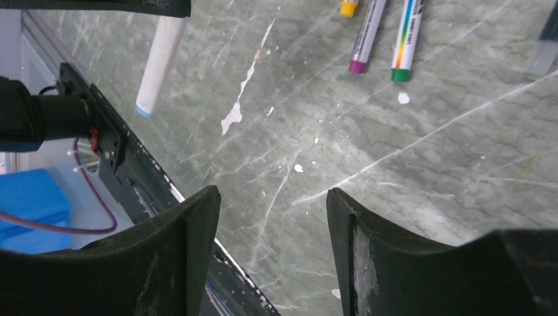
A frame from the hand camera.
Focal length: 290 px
Does the pen near <359, 60> appear on the left or right relative to the tool tip? With respect to the fingers, the pen near <359, 60> is located on the right.
From the tips of the fingers, how far is it to the green cap? The green cap lies roughly 102 mm from the fingertips.
What is the depth gap between the gripper fingertips and the pen near <359, 60>, along the approach direction only? Counting only the direction the gripper points, the pen near <359, 60> is ahead of the jaw tips by 80 mm.
